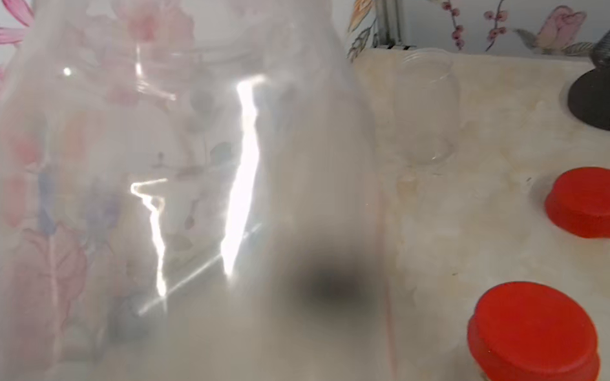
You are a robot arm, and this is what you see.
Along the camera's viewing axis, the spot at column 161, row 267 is 9.9cm out.
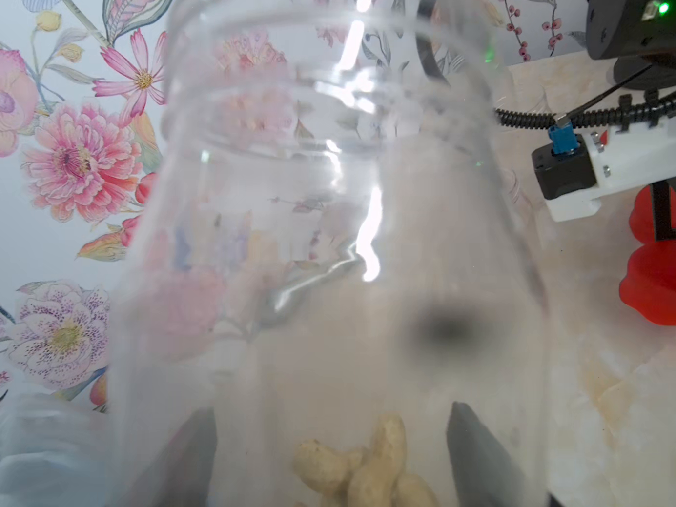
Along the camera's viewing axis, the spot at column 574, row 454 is 26.7cm out.
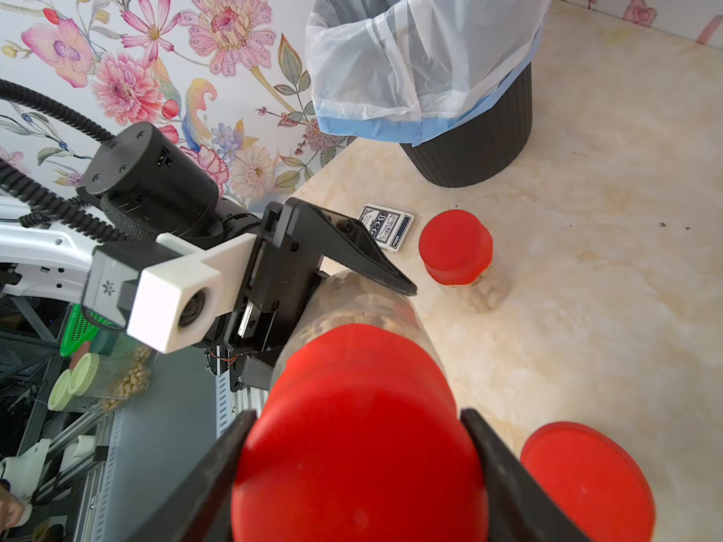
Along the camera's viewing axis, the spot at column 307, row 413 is 7.6cm out.
